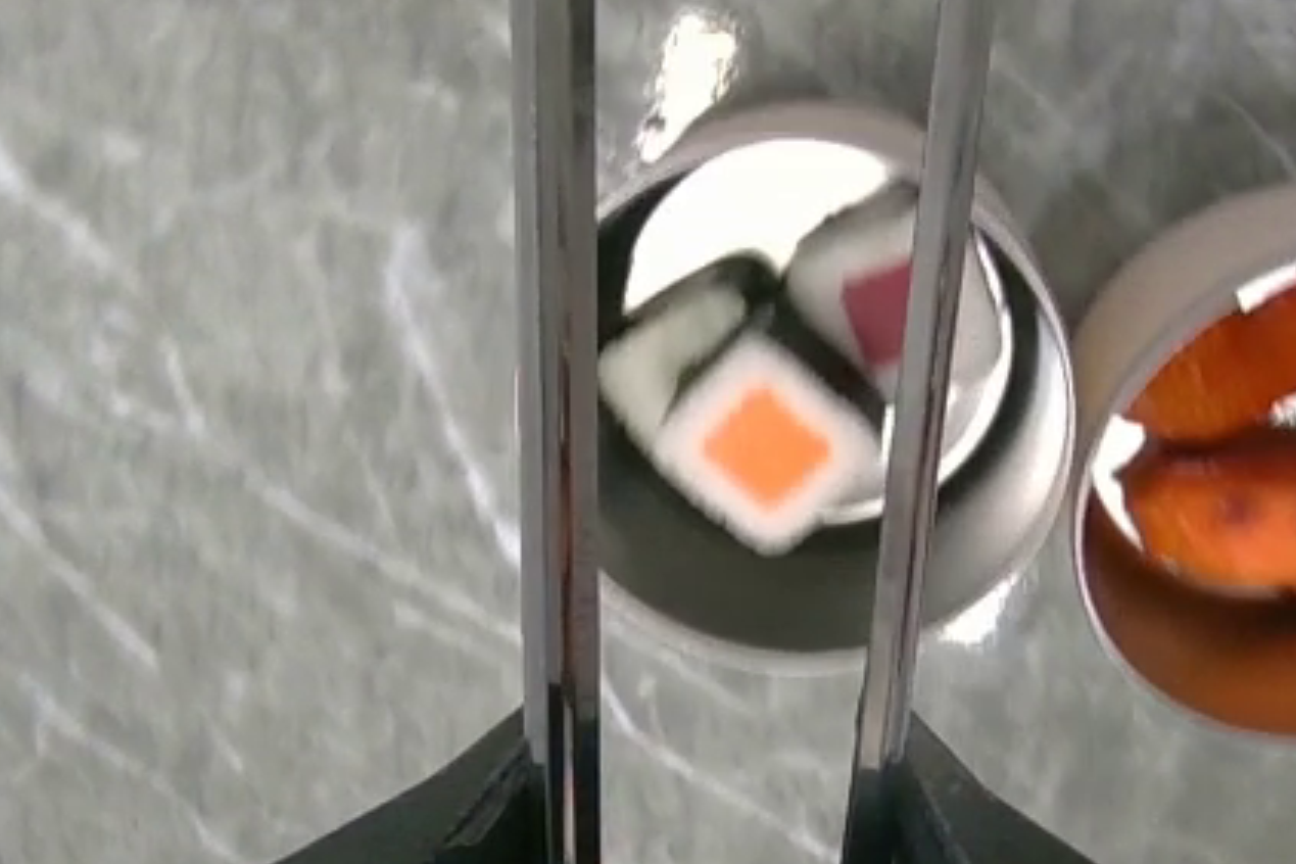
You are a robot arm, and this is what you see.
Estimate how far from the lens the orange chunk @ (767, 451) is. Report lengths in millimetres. About 261mm from the camera.
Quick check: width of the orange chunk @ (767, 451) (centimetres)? Something like 2.2cm.
